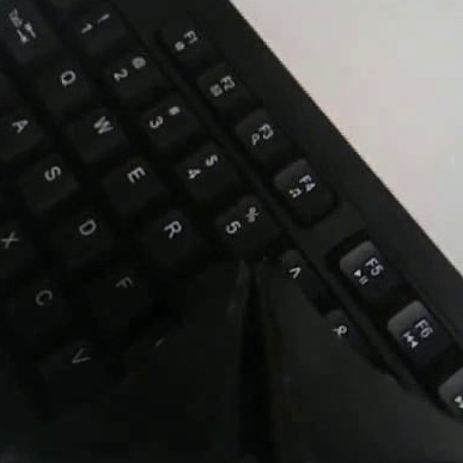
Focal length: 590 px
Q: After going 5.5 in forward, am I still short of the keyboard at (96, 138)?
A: No.
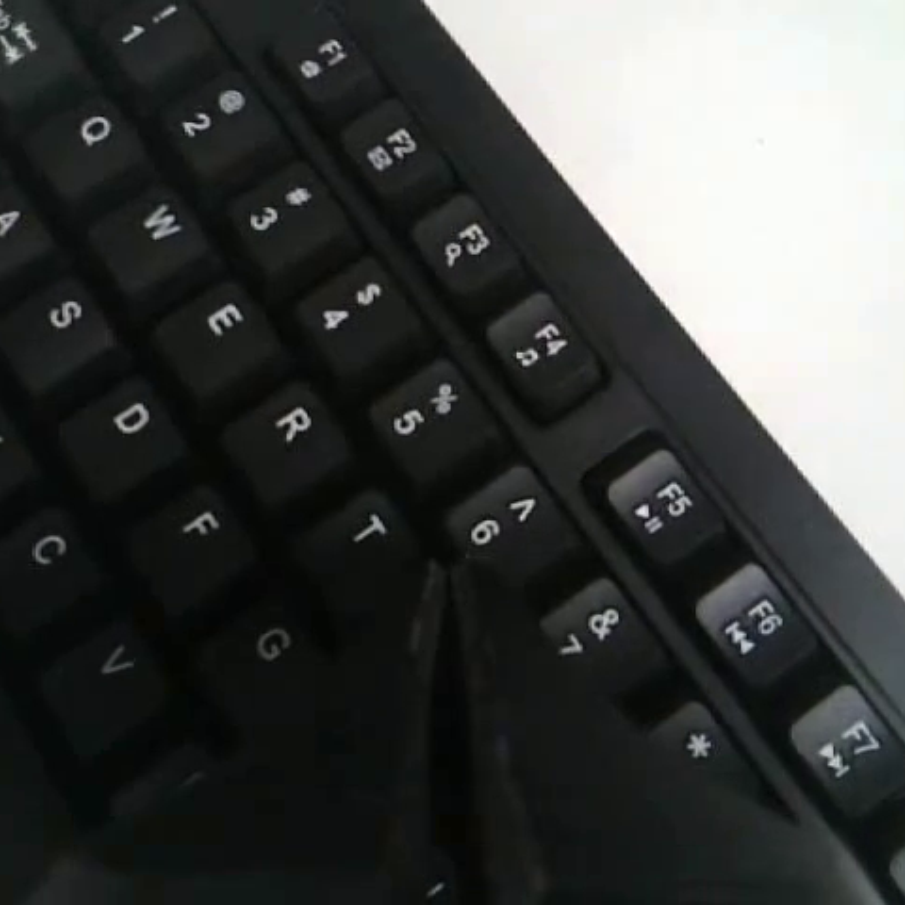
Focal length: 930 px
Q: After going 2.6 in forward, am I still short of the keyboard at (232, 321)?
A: No.
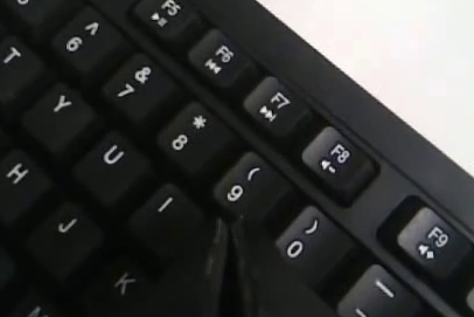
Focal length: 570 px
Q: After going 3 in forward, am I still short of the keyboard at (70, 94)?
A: No.
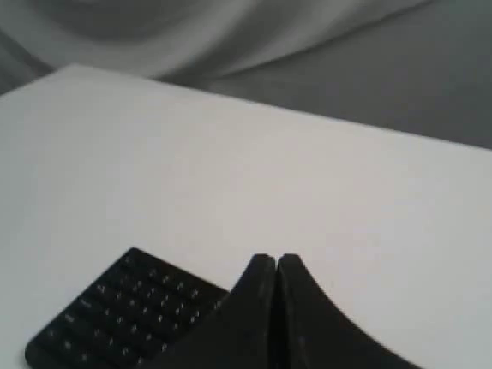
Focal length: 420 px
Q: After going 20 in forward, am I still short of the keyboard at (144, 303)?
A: No.
